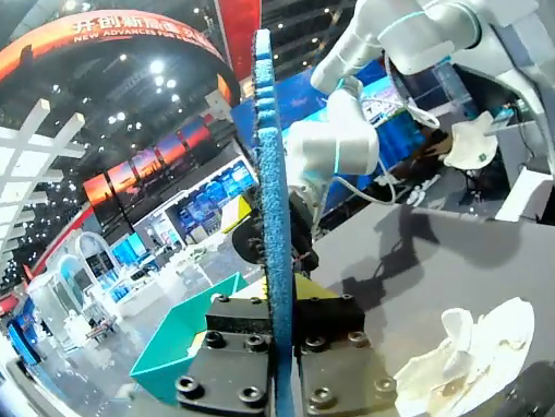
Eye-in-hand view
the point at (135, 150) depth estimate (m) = 6.41
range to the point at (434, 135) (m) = 3.38
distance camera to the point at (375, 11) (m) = 0.27
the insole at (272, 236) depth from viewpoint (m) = 0.07
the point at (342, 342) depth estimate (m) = 0.07
